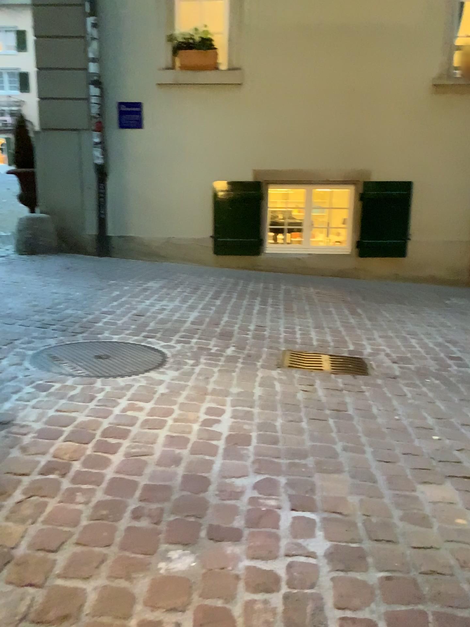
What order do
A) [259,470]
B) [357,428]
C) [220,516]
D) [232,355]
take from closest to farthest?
[220,516], [259,470], [357,428], [232,355]

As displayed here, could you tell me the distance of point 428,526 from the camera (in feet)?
4.78

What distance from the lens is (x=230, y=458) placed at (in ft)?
5.83

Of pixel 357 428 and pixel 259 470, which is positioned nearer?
pixel 259 470

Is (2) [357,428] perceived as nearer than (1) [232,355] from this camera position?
Yes

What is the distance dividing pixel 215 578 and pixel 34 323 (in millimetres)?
2509

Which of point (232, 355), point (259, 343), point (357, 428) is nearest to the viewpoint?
point (357, 428)

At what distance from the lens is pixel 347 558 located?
1306 mm

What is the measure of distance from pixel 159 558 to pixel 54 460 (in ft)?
1.90

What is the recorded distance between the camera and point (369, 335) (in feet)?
11.8

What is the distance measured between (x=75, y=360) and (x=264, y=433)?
119cm

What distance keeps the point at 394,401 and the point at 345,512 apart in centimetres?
102

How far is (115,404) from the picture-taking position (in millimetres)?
2152

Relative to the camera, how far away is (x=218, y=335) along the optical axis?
336cm

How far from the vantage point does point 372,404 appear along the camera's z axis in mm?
2375

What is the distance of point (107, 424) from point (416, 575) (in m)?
1.18

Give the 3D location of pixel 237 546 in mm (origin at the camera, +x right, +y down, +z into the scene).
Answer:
(9, 621, 1342)

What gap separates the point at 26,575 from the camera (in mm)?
1231

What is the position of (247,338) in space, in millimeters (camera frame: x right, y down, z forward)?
(86, 204, 3359)

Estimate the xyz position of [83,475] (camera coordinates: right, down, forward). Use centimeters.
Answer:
(-47, 53, 163)

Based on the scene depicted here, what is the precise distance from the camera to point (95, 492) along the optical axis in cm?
155

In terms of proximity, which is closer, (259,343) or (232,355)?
(232,355)

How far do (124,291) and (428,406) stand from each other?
2859 millimetres
